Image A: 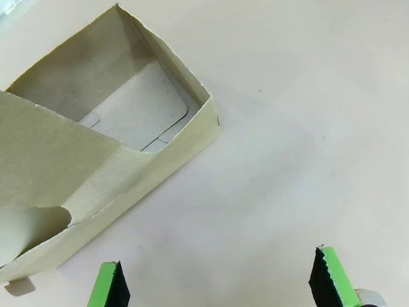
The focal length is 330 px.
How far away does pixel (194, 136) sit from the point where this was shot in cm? 20.4cm.
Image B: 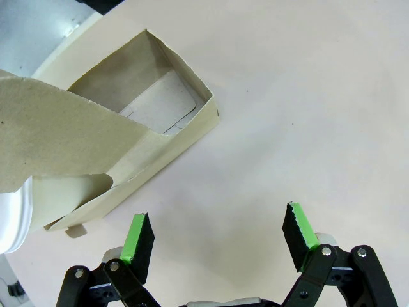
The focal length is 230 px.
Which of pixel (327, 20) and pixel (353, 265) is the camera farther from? Pixel (327, 20).
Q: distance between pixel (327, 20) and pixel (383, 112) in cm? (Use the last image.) 13.4cm.
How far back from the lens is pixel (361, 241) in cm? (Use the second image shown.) 21.1cm.
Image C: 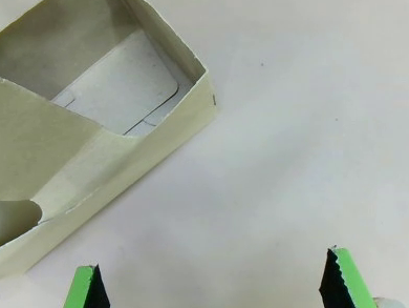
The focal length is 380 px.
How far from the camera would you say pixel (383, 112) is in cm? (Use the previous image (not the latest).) 21.5cm.
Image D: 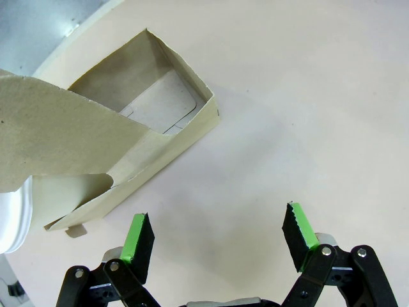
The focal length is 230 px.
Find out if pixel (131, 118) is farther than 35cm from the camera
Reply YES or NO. NO.
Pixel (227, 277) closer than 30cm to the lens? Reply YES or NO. YES.
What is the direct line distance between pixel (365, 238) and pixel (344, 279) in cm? 18.4cm.
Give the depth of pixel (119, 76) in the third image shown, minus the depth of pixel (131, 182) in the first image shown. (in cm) 6.1cm.
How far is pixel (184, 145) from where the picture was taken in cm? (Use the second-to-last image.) 24.4cm.
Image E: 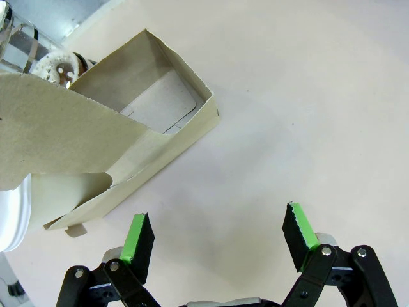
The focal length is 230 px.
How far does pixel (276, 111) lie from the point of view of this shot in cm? 23.4cm.
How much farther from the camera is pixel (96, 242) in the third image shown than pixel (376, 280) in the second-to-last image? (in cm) 18.1cm.
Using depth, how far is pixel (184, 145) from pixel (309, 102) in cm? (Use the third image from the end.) 8.6cm.
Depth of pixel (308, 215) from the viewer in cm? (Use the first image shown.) 22.8cm.
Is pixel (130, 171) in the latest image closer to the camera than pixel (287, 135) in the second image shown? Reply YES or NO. YES.
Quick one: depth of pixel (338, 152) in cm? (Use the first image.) 23.2cm.
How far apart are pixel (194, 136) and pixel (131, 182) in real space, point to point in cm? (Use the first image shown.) 4.9cm.
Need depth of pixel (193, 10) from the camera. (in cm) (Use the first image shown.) 26.4cm.
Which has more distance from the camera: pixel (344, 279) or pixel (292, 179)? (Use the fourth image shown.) Pixel (292, 179).
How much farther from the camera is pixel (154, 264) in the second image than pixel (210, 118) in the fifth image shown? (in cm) 3.7cm.
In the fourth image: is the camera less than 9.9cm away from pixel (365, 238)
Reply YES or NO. NO.
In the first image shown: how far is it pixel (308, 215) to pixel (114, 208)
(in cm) 13.9cm.
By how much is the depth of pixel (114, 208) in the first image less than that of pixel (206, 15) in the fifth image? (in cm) 3.9cm.
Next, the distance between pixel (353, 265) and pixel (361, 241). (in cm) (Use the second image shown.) 18.7cm.
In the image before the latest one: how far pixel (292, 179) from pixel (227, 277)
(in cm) 12.7cm.
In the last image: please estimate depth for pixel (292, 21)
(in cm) 23.6cm.
